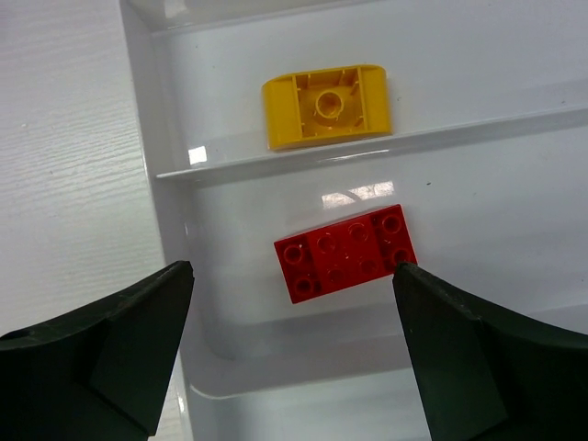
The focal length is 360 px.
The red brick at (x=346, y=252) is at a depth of 17.2 centimetres.
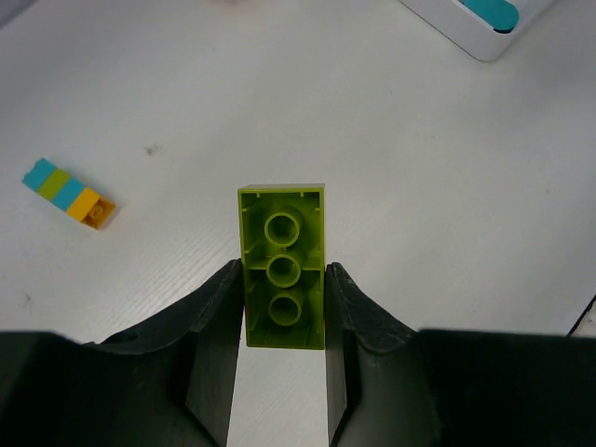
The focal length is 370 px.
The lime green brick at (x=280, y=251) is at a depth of 14.0 centimetres.
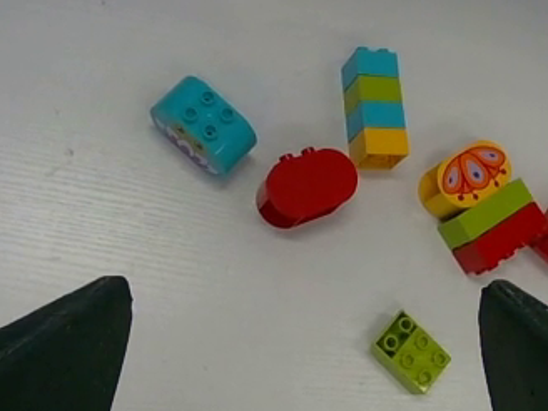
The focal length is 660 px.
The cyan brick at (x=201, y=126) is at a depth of 40.1 centimetres.
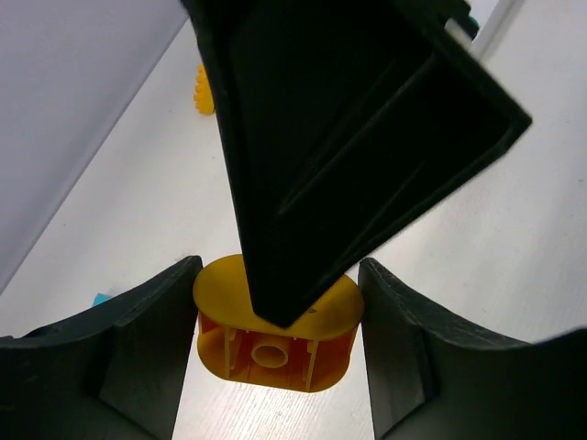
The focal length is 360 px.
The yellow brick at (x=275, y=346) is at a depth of 11.6 centimetres.
